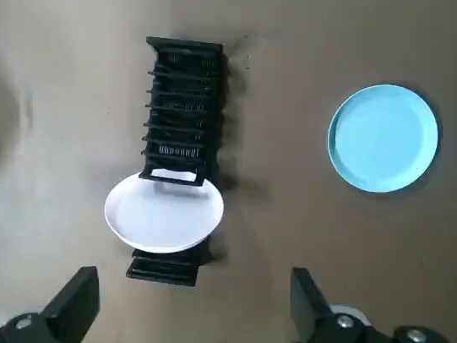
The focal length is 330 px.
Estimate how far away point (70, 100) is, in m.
0.605
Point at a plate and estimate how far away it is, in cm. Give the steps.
Location: (383, 131)
Endpoints: (343, 178), (422, 99)
Size in the image = sqrt((422 - 343)**2 + (178 - 99)**2) = 112 px
True size ~ 18.5 cm
Depth = focal length * true size / size in the image = 330 * 18.5 / 112 = 54.5 cm
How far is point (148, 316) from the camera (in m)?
0.646
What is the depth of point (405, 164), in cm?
57.2
